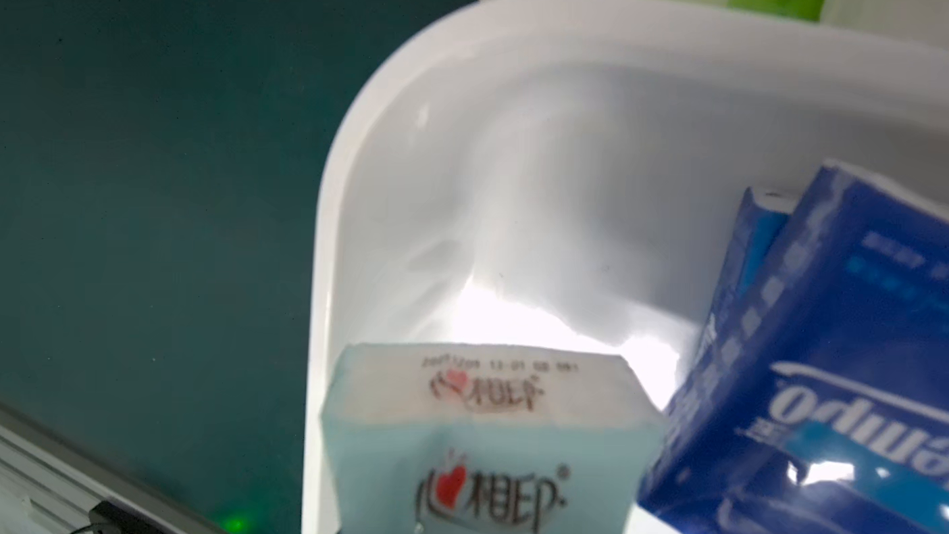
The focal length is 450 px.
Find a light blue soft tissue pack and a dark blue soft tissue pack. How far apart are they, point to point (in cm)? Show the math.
Light blue soft tissue pack: pixel (490, 448), depth ≈ 5.5 cm
Dark blue soft tissue pack: pixel (882, 448), depth ≈ 8.0 cm
Offset across the image ≈ 7.1 cm
Depth offset = 8.0 - 5.5 = 2.5 cm
Straight-line distance = √(offset across the image² + depth offset²) = √(7.1² + 2.5²) = 7.5 cm
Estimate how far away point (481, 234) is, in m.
0.15
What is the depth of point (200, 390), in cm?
25.0
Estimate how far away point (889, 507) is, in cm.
8.2
